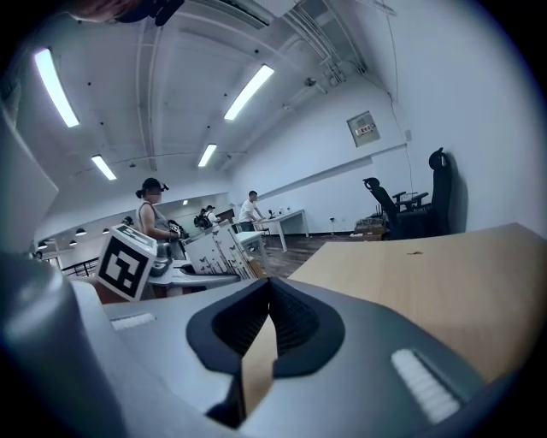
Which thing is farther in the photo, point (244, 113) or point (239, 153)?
point (239, 153)

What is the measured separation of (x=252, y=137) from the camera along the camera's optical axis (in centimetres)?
330.4

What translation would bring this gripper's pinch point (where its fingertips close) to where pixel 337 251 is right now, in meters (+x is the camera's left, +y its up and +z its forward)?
(-0.314, -0.117, 0.449)

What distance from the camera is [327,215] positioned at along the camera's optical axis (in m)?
2.738

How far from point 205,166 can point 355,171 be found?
4904mm

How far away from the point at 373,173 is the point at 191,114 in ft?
12.363

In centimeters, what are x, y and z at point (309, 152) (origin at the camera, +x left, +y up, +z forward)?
(-82.6, 133.3, 257.6)

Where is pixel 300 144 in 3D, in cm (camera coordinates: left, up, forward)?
(-64.9, 157.7, 265.7)

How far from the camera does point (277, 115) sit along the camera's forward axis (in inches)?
103.11

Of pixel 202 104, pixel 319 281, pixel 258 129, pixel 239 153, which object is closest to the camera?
pixel 319 281

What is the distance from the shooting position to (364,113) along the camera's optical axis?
159.8 cm

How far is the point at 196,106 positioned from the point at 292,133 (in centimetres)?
215.9

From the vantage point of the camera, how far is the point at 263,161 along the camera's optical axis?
11.722 ft

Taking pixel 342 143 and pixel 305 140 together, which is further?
pixel 305 140

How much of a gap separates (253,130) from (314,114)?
169.5 cm

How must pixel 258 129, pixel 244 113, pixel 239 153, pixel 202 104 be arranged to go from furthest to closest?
pixel 239 153 > pixel 258 129 > pixel 244 113 > pixel 202 104

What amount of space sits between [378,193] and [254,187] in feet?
11.432

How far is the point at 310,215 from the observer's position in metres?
3.063

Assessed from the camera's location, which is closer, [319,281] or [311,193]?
[319,281]

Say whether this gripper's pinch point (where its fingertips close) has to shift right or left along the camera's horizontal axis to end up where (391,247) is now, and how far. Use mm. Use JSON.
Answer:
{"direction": "right", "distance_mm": 480}

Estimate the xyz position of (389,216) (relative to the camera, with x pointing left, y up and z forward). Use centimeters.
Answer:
(-149.8, -1.8, 131.4)

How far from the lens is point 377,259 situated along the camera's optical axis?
0.371 meters

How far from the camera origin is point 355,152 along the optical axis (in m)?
1.948

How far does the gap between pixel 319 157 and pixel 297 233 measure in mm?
1960

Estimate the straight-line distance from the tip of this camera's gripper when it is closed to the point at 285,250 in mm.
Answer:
2615

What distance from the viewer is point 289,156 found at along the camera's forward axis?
9.703ft

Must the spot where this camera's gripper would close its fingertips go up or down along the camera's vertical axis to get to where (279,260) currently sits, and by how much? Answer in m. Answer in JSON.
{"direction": "down", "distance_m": 0.791}
